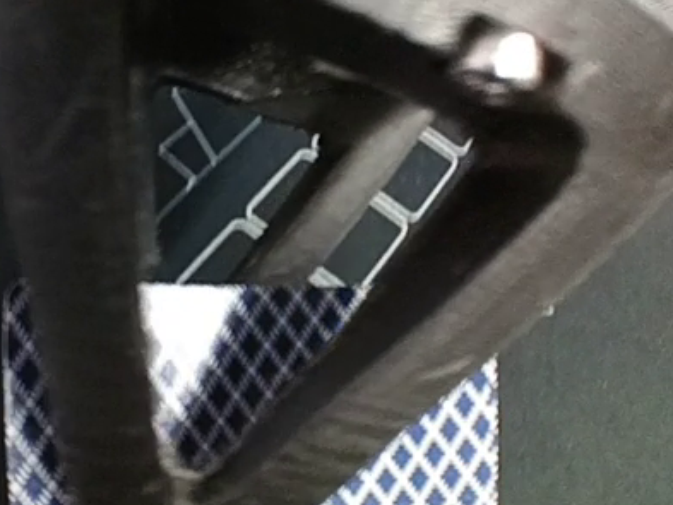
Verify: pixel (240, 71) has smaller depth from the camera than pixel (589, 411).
yes
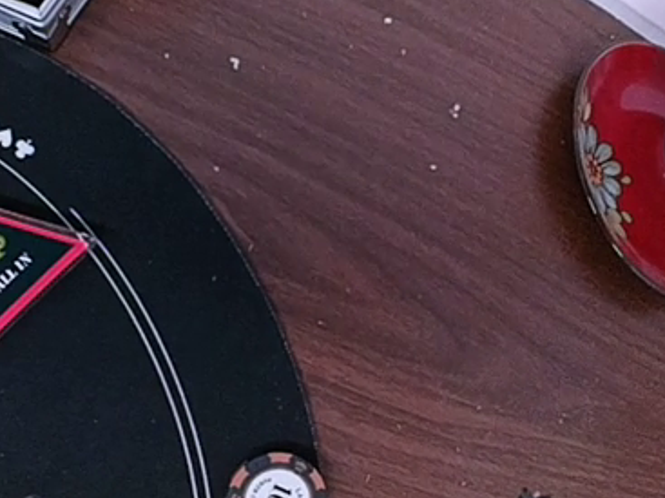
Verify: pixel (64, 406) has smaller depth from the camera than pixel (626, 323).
yes
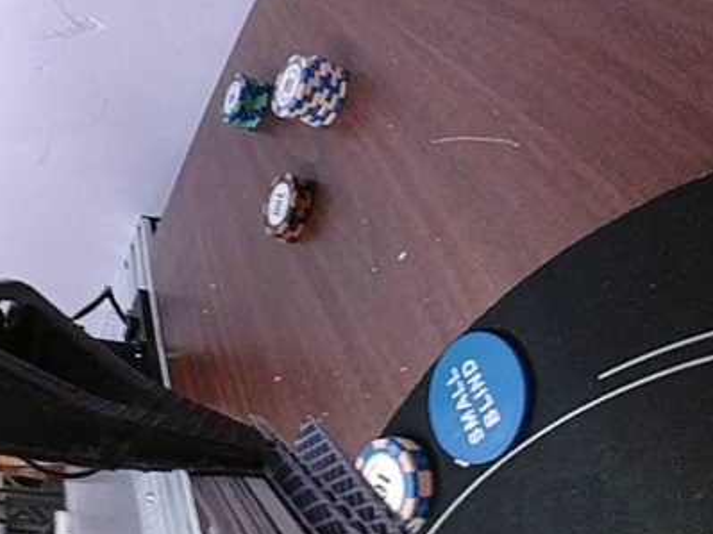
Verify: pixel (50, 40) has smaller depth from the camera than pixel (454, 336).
no
